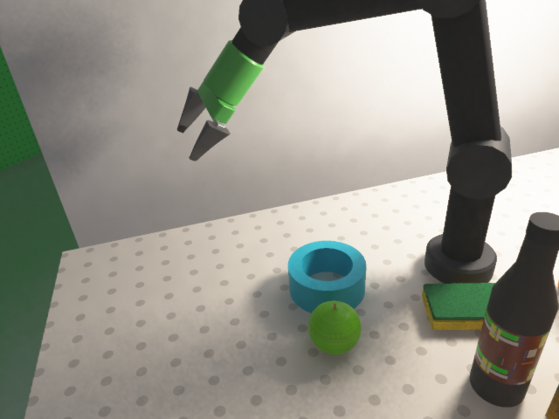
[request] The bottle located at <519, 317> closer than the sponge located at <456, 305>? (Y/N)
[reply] Y
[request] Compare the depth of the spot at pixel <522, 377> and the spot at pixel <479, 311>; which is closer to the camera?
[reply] The spot at pixel <522, 377>
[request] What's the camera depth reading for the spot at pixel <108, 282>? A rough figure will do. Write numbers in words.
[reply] Seventy-one centimetres
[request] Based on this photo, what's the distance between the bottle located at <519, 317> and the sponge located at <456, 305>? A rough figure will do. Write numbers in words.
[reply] Seventeen centimetres
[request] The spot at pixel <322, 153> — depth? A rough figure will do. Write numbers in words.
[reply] One hundred one centimetres
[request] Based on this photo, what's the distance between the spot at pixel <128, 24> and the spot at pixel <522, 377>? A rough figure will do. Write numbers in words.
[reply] Seventy-nine centimetres
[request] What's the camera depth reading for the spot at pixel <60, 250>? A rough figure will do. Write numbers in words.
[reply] Two hundred thirty centimetres
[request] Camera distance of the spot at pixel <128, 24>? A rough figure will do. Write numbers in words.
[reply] Seventy-seven centimetres
